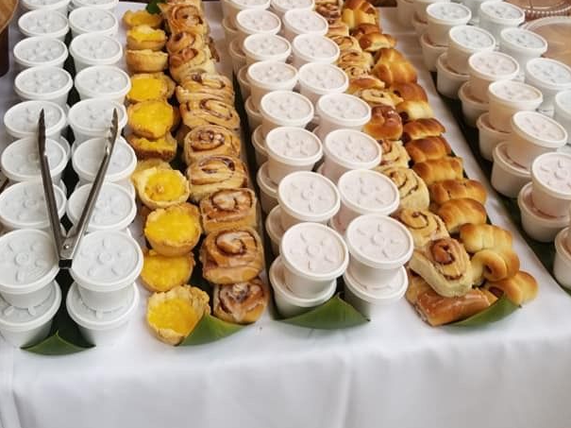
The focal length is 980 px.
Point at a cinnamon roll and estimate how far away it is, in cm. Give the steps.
Pixel: (231, 256)
Edge pixels: (201, 264), (261, 248)
Apparent size = √((261 − 201)² + (264 − 248)²) = 62 px
Actual size ≈ 6.8 cm
Depth = focal length × actual size ÷ apparent size = 980 × 6.8 ÷ 62 = 107.5 cm
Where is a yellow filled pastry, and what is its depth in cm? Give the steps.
Pixel: (176, 313)
Edge pixels: (151, 330), (205, 293)
Apparent size = √((205 − 151)² + (330 − 293)²) = 65 px
Actual size ≈ 7.0 cm
Depth = focal length × actual size ÷ apparent size = 980 × 7.0 ÷ 65 = 105.5 cm
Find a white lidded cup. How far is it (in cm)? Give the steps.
Pixel: (311, 258)
Edge pixels: (305, 298), (318, 223)
Apparent size = √((318 − 305)² + (298 − 223)²) = 76 px
Actual size ≈ 8.1 cm
Depth = focal length × actual size ÷ apparent size = 980 × 8.1 ÷ 76 = 104.4 cm
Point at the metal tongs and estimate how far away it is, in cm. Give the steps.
Pixel: (51, 206)
Edge pixels: (60, 266), (115, 110)
Apparent size = √((115 − 60)² + (266 − 110)²) = 165 px
Actual size ≈ 17.4 cm
Depth = focal length × actual size ÷ apparent size = 980 × 17.4 ÷ 165 = 103.3 cm
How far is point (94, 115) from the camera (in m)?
1.189
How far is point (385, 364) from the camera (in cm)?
106.2
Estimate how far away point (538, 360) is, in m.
1.093
